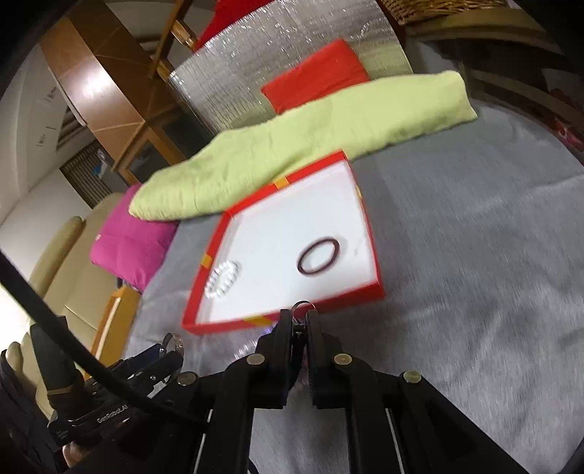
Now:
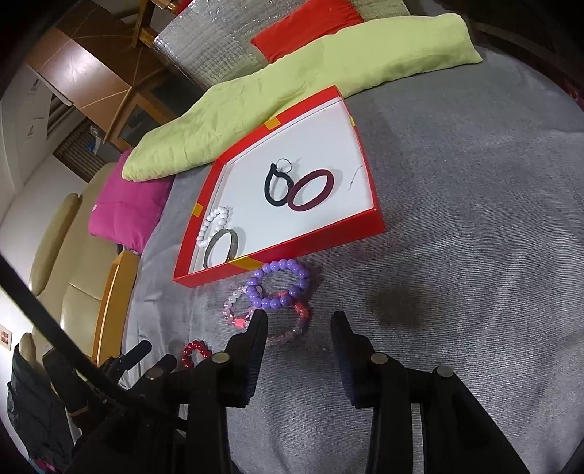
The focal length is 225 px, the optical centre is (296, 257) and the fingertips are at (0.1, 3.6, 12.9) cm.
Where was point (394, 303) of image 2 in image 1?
[391, 359]
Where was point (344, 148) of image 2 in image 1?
[350, 216]
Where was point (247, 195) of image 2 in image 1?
[257, 252]
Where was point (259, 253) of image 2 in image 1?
[270, 313]
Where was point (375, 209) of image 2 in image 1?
[378, 281]
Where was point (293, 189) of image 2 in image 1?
[301, 252]
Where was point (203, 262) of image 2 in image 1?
[212, 313]
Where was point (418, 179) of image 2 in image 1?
[415, 248]
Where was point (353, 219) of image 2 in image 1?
[358, 290]
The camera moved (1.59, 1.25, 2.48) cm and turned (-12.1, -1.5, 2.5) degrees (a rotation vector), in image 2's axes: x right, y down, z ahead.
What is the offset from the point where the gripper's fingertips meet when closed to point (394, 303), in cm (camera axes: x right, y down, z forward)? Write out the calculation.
Same point in image 1: (391, 359)
Lens distortion: too large to triangulate
Depth by eye ≈ 13.5 cm
Right of the camera ≈ 6.4 cm
Down from the camera ≈ 3.1 cm
From the fingertips = (right, down, depth) − fingertips = (6.4, 3.1, 13.5) − (0.1, 3.6, 12.9) = (6.3, -0.5, 0.6) cm
Would closing now pinch that exact spot? no
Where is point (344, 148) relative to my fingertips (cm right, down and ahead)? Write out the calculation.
Same point in image 1: (350, 216)
Lens distortion: too large to triangulate
Depth by eye ≈ 22.7 cm
Right of the camera ≈ 5.4 cm
Down from the camera ≈ -12.2 cm
From the fingertips = (right, down, depth) − fingertips = (5.4, -12.2, 22.7) − (0.1, 3.6, 12.9) = (5.3, -15.8, 9.8) cm
Would closing now pinch that exact spot? no
